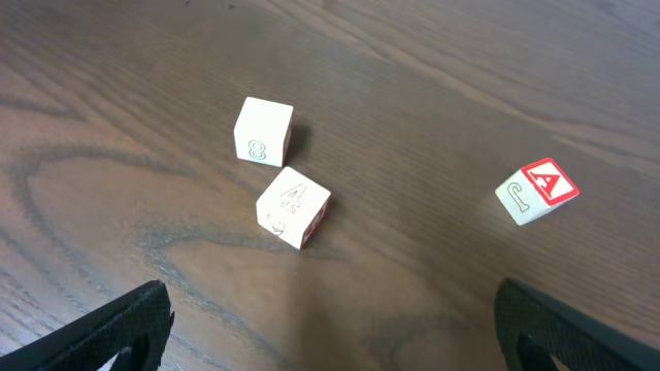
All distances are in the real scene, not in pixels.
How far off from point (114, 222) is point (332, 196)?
0.420ft

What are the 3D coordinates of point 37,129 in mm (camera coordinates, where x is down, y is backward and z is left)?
(-35, -212, 185)

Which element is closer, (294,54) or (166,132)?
(166,132)

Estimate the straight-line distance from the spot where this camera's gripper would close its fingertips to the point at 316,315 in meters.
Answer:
0.092

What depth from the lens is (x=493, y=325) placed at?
0.623 feet

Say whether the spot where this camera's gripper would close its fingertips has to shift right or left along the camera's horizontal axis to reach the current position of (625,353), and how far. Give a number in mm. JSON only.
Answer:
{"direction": "right", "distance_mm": 53}

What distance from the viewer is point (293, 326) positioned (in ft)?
0.574

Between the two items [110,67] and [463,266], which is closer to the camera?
[463,266]

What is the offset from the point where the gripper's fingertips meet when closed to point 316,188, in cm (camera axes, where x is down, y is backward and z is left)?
(-3.3, -8.7, 0.6)

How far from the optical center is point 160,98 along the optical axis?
0.778ft

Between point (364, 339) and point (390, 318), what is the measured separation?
1.8 cm

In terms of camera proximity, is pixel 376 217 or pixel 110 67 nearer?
pixel 376 217

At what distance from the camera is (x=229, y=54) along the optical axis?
26.9cm

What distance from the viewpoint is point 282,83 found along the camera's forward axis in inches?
10.25

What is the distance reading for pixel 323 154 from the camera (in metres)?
0.233

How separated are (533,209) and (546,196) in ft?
0.040

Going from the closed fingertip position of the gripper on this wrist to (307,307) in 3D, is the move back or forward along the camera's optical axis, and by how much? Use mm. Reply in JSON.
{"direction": "forward", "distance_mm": 86}

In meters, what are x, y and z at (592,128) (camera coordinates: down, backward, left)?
(-0.048, -0.287, -0.230)

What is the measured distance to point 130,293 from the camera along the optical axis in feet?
0.269

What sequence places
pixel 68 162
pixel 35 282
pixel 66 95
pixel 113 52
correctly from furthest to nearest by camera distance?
pixel 113 52
pixel 66 95
pixel 68 162
pixel 35 282

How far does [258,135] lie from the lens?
0.196 meters

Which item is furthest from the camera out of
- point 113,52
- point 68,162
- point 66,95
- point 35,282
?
point 113,52

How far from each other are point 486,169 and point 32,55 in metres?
0.342

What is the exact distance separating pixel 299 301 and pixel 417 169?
122 millimetres

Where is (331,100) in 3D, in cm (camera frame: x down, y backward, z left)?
(-6.5, -25.9, -0.4)

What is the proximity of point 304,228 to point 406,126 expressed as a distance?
131 millimetres

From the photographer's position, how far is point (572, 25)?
368mm
